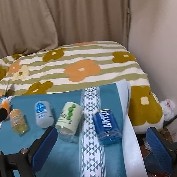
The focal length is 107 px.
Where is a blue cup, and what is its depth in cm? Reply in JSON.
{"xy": [106, 127], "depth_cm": 26.3}
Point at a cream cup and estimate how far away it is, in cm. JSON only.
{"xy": [68, 120], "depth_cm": 28.0}
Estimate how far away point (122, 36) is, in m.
1.260
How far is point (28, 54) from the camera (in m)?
1.229
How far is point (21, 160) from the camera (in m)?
0.051
